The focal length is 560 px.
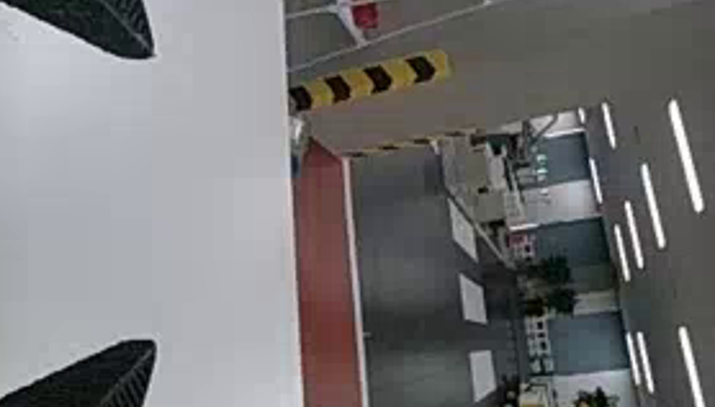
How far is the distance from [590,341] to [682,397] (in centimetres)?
260.0

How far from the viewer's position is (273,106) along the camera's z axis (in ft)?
2.062

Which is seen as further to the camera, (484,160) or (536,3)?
(484,160)

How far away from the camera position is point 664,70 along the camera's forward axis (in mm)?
2493

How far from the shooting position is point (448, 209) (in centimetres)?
693.4

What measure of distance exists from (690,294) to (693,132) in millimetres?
2375

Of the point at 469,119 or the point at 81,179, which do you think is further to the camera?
the point at 469,119

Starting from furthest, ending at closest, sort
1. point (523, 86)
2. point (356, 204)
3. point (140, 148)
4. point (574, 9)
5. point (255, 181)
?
1. point (356, 204)
2. point (523, 86)
3. point (574, 9)
4. point (255, 181)
5. point (140, 148)

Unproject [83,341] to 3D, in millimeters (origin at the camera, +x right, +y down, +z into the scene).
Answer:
(-162, 82, 337)

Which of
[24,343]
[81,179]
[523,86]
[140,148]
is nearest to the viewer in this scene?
[24,343]

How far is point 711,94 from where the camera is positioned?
4.857 meters

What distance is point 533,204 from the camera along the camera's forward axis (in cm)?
1128.4

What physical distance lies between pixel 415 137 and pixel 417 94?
51.6cm

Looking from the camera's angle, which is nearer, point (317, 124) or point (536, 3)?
point (536, 3)

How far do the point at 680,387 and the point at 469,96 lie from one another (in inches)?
329.34

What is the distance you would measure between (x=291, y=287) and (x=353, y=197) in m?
3.007

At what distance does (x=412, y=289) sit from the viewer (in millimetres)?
4574

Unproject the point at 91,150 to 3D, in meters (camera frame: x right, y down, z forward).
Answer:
(-0.173, -0.034, 0.367)

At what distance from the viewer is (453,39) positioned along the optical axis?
232.3 cm

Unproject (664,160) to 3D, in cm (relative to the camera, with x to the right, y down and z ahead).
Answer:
(397.2, -55.0, 704.2)

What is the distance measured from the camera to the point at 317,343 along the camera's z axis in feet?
8.885

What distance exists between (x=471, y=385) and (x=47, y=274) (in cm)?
645.0

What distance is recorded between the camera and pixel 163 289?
1.341ft
